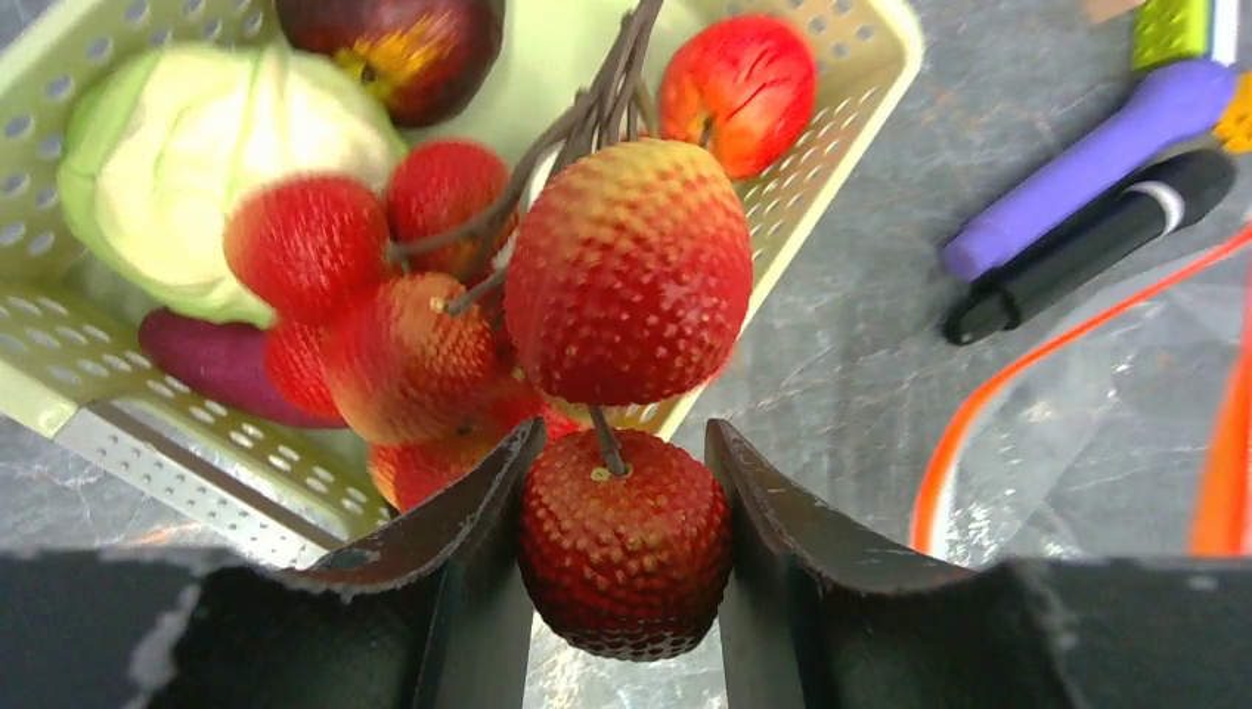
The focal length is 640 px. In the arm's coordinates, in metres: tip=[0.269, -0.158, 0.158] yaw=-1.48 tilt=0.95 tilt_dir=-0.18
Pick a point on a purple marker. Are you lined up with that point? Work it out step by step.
Purple marker: at (1171, 111)
Where the gripper would land if it went straight down: (516, 404)
Gap right in the picture ≈ 0.389 m
Gap up in the picture ≈ 0.169 m
Picture right, in the arm's axes = (cos(yaw), sin(yaw)) = (cos(-1.48), sin(-1.48)) = (0.091, -0.996)
Picture up, in the arm's axes = (-sin(yaw), cos(yaw)) = (0.996, 0.091)
Move = gap right × picture right + gap up × picture up = 0.389 × (0.091, -0.996) + 0.169 × (0.996, 0.091) = (0.204, -0.372) m
New position = tip + move = (0.269, -0.158) + (0.204, -0.372) = (0.473, -0.530) m
Distance to move = √(0.204² + (-0.372)²) = 0.424 m
Lined up (within 0.02 m)? 0.424 ≥ 0.02, so no
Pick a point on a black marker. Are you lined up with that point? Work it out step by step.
Black marker: at (1180, 188)
Where the gripper would land if it went straight down: (516, 404)
Gap right in the picture ≈ 0.398 m
Gap up in the picture ≈ 0.123 m
Picture right, in the arm's axes = (cos(yaw), sin(yaw)) = (cos(-1.48), sin(-1.48)) = (0.091, -0.996)
Picture up, in the arm's axes = (-sin(yaw), cos(yaw)) = (0.996, 0.091)
Move = gap right × picture right + gap up × picture up = 0.398 × (0.091, -0.996) + 0.123 × (0.996, 0.091) = (0.159, -0.385) m
New position = tip + move = (0.269, -0.158) + (0.159, -0.385) = (0.428, -0.543) m
Distance to move = √(0.159² + (-0.385)²) = 0.417 m
Lined up (within 0.02 m)? 0.417 ≥ 0.02, so no
